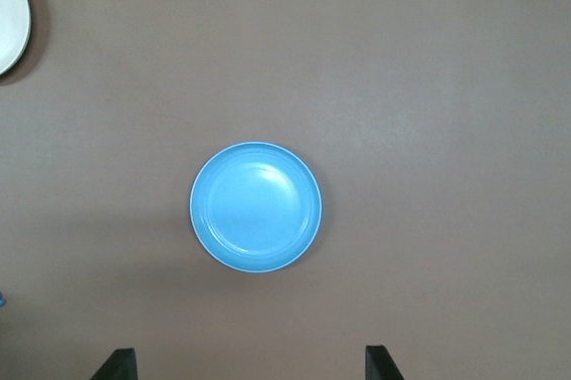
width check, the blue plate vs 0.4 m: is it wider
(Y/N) N
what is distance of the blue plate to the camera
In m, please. 0.598 m
